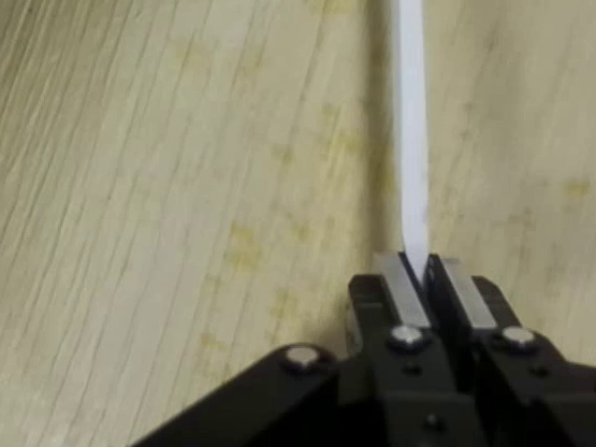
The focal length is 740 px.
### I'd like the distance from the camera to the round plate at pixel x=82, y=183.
18.2 cm

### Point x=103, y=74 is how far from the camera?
18.0 cm

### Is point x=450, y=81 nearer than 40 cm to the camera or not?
yes

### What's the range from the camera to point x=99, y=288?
18.3 cm

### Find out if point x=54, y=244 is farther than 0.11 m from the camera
yes

